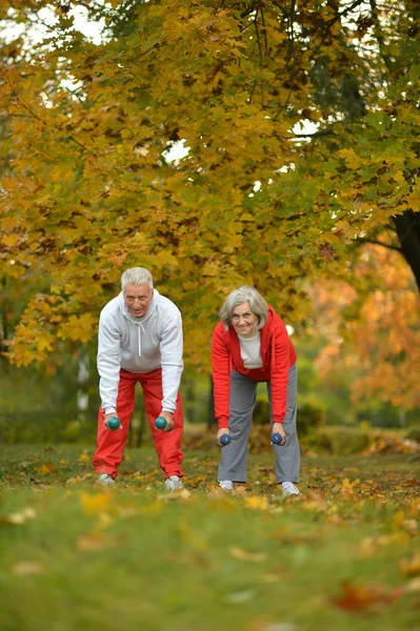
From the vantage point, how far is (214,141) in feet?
50.3

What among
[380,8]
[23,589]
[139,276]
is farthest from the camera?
[380,8]

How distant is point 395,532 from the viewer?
756cm

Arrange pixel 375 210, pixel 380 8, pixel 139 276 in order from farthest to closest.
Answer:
pixel 380 8, pixel 375 210, pixel 139 276

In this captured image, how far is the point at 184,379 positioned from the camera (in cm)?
3192

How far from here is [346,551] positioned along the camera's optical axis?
6.00 metres

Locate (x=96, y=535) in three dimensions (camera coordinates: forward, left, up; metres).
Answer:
(5.95, 0.40, -0.78)

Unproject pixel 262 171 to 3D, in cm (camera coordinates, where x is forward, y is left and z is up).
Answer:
(1737, -54, 149)

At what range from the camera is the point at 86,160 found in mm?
16375

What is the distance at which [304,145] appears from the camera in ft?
62.6

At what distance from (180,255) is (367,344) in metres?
33.6

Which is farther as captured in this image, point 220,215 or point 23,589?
point 220,215

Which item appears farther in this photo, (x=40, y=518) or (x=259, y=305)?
(x=259, y=305)

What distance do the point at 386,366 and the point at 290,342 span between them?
36919 mm

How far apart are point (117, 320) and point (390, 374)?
36683 mm

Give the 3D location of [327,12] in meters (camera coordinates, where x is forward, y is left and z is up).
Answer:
(18.06, -1.27, 3.26)

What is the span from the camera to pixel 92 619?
16.0 ft

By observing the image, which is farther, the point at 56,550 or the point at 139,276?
the point at 139,276

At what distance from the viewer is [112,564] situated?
557cm

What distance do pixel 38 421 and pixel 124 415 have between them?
22.3 meters

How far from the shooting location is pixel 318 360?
58.5 m

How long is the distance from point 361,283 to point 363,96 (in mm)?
8756

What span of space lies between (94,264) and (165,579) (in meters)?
11.2
